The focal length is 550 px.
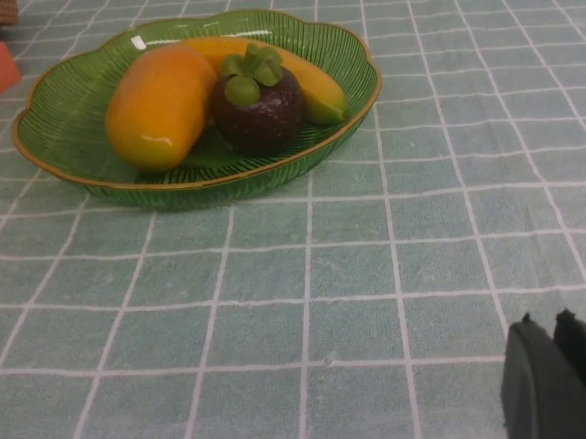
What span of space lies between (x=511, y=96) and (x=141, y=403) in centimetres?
33.6

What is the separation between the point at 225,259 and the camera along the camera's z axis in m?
0.316

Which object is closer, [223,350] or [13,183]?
[223,350]

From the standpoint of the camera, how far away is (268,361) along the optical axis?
0.854 feet

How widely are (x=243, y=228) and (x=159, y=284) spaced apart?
0.059 metres

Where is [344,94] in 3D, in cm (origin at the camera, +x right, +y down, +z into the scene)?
(3.9, -9.4, 41.6)

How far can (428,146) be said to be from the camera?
1.240ft

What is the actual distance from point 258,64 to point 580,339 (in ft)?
0.951

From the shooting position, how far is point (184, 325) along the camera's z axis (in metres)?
0.283

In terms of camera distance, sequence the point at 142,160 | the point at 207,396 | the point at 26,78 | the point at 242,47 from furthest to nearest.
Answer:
the point at 26,78 → the point at 242,47 → the point at 142,160 → the point at 207,396

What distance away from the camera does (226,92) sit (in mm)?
354

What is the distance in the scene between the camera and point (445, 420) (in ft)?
0.746

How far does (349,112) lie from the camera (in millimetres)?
390

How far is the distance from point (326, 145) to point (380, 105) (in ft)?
0.381

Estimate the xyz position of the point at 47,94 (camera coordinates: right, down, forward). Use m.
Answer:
(-0.179, -0.092, 0.423)

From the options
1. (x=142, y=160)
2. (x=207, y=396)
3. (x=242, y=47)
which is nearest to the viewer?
(x=207, y=396)

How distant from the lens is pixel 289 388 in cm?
24.8

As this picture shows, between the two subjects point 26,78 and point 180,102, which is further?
point 26,78

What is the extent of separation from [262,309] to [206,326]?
29 millimetres

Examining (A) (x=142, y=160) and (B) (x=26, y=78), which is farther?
(B) (x=26, y=78)

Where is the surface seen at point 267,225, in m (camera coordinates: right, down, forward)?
(-0.015, 0.004, 0.334)

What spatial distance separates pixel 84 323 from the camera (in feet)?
0.958
